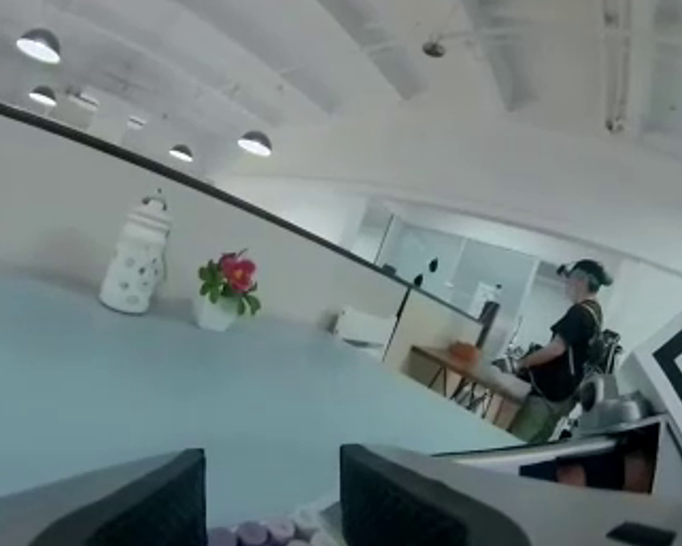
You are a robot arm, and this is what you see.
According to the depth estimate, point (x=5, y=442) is 0.118 m from the camera.
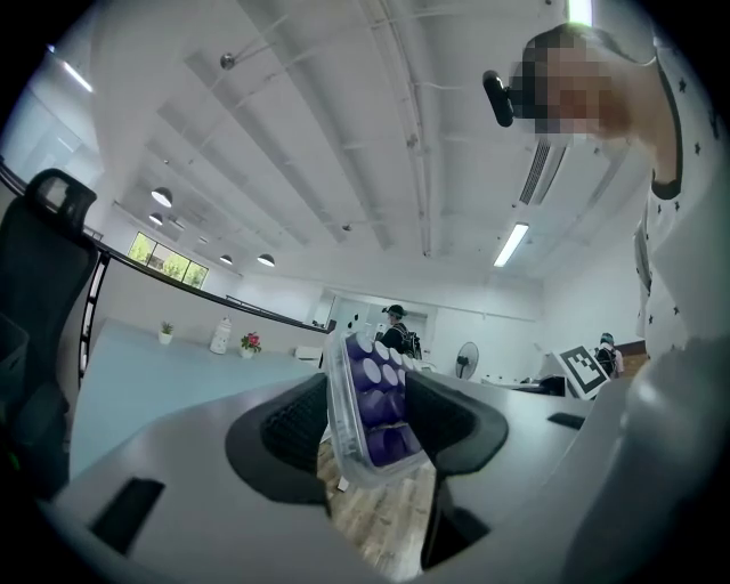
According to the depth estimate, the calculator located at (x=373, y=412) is 0.080 m from the camera.
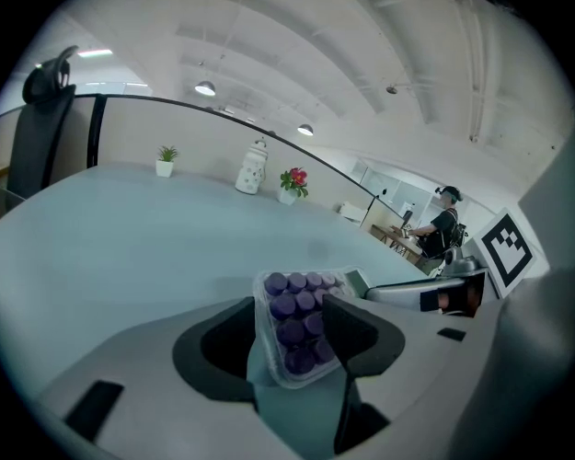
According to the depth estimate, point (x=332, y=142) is 4.148 m from the camera.
